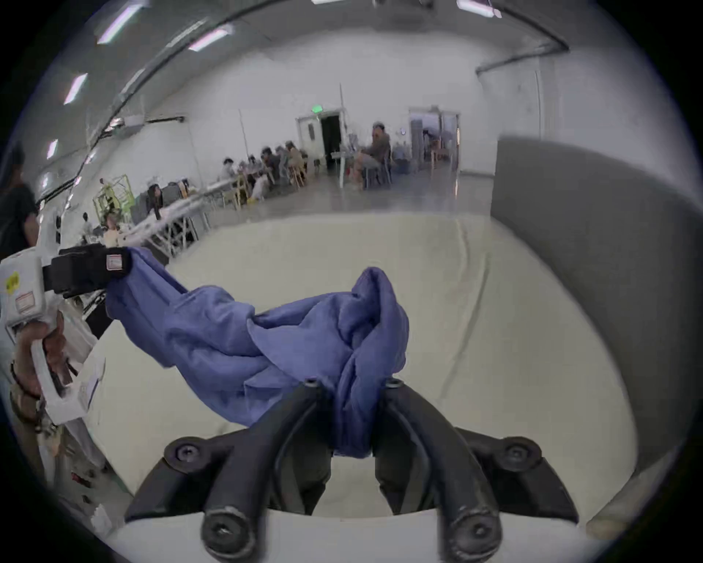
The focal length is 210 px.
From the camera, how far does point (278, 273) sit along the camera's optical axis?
753 mm

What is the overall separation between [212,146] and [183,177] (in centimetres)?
212.7

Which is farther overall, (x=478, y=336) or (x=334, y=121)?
(x=334, y=121)

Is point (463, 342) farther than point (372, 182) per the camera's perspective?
No

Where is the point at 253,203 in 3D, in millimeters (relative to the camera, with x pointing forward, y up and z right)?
(4371, 1858, -2331)

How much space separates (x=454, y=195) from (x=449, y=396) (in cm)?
429.7

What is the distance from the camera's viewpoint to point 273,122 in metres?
5.156

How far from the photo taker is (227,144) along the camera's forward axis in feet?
18.034

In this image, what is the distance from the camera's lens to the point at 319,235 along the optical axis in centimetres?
99.8

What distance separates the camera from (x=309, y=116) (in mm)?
5073

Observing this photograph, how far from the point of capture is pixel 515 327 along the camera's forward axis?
1.440 feet

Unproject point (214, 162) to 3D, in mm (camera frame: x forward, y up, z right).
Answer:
(5862, 4446, -5153)

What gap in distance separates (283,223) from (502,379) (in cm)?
129.4

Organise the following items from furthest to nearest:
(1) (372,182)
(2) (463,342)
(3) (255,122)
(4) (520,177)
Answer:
(3) (255,122)
(1) (372,182)
(4) (520,177)
(2) (463,342)

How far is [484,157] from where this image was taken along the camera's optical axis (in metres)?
5.219

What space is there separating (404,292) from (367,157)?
3657 mm

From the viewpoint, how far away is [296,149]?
459.7 centimetres

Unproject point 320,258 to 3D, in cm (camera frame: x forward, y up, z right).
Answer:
(81.4, 9.1, -12.4)

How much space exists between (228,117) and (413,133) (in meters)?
6.305

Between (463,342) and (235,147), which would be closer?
(463,342)

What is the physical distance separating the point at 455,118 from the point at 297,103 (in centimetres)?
496.2

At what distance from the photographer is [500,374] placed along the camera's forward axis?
35.1 cm

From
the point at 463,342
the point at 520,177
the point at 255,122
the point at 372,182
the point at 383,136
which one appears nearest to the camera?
the point at 463,342
